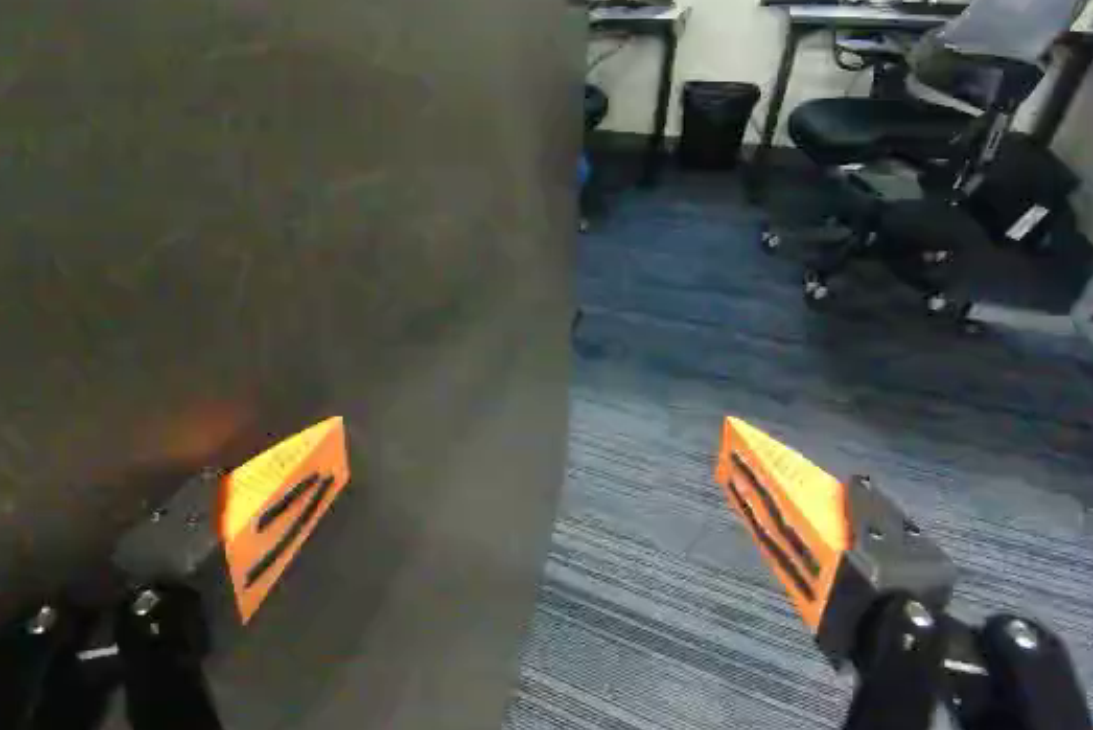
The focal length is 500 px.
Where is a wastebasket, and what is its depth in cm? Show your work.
Pixel: (717, 128)
Edges: (716, 169), (720, 81)
Span in the image = sqrt((720 - 716)^2 + (169 - 81)^2) = 88 px
Real span: about 43.1 cm
Depth = focal length * real span / span in the image = 500 * 43.1 / 88 = 244.9 cm
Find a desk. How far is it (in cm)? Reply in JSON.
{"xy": [859, 11], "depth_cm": 199.1}
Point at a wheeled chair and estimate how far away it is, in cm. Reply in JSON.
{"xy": [889, 132], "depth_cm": 143.5}
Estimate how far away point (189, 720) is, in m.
0.084
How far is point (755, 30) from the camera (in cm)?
243.5
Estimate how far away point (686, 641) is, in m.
0.892
